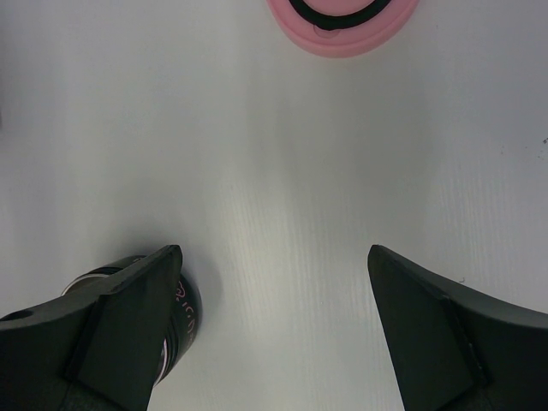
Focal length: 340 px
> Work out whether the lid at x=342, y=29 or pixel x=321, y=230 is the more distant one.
Pixel x=321, y=230
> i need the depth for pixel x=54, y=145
35.3 centimeters
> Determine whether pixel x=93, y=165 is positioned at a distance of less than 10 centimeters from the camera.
No
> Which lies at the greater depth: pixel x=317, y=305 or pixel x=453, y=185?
Pixel x=317, y=305
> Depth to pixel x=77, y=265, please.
37.1 centimeters
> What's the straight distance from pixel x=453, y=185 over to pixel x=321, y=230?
11.2 centimeters
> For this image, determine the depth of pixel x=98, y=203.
35.0 centimeters
